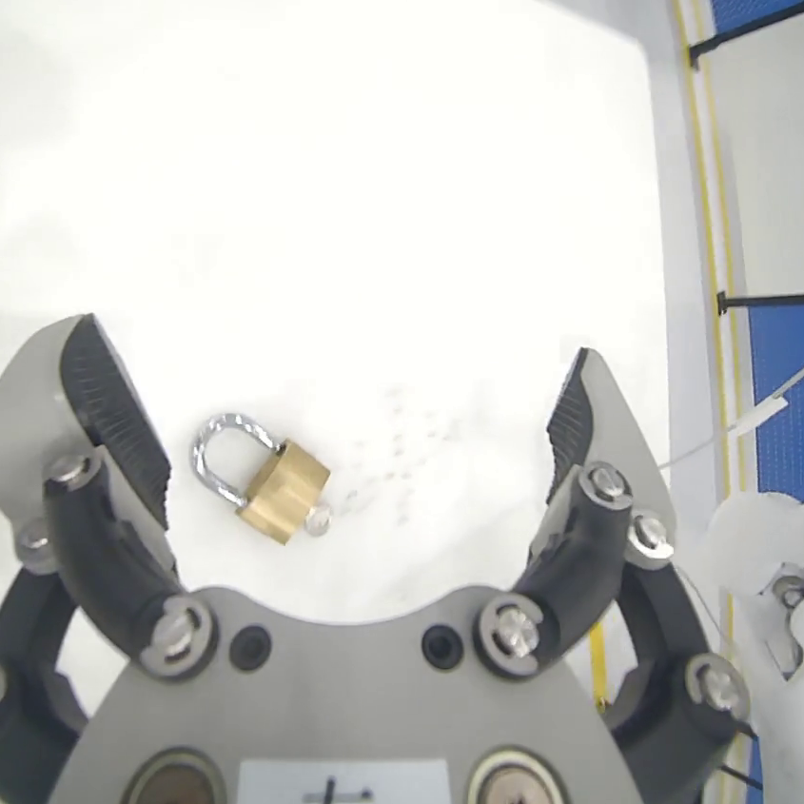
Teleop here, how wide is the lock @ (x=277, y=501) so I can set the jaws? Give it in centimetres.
4.4 cm
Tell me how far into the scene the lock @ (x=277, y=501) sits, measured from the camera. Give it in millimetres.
230 mm
